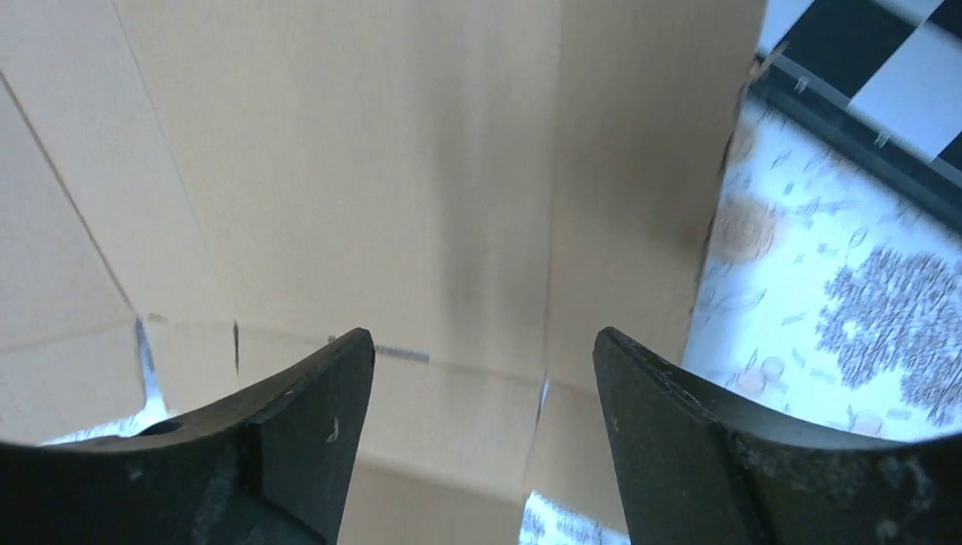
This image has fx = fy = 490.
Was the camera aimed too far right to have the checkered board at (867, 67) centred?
no
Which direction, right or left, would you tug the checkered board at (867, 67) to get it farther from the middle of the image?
right
